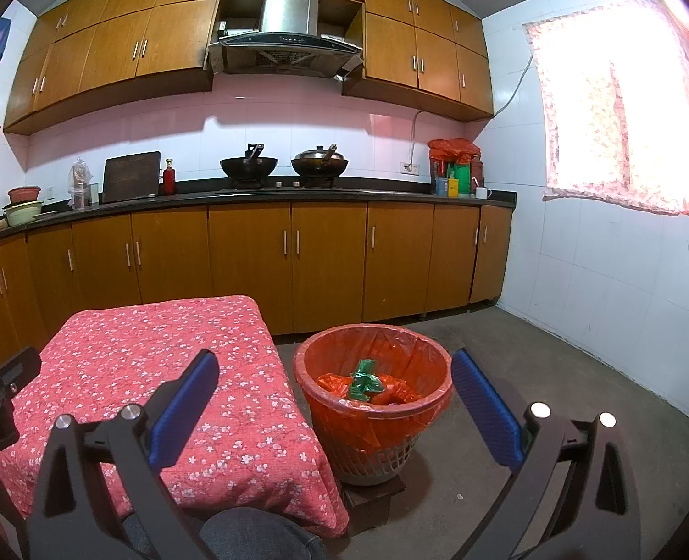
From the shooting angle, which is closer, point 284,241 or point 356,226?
point 284,241

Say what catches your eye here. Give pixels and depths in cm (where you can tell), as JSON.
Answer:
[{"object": "trash basket", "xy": [375, 405]}, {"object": "crumpled green wrapper", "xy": [363, 381], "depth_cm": 49.0}, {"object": "small dark block", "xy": [370, 494], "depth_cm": 44.8}, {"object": "concrete floor", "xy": [543, 355], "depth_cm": 124.8}]

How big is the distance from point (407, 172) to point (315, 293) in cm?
121.7

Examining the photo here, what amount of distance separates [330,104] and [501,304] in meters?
1.898

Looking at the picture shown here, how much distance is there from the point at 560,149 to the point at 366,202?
4.428 ft

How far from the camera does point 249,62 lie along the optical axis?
1228 mm

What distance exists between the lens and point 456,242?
1.597 meters

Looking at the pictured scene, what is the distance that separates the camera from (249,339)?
0.516 m

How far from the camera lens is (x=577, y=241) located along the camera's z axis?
125.1 centimetres

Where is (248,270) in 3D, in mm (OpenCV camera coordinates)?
(-436, -43, 1235)

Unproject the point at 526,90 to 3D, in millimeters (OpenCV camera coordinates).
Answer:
(1307, -1328, 1338)

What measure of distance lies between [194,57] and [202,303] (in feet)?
4.343

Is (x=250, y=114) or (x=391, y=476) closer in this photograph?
(x=391, y=476)

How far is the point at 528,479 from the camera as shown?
45mm

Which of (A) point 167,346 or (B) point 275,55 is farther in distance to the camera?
(B) point 275,55

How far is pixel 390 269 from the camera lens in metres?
1.492

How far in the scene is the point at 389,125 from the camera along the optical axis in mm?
1820

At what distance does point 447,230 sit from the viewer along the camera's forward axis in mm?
1550
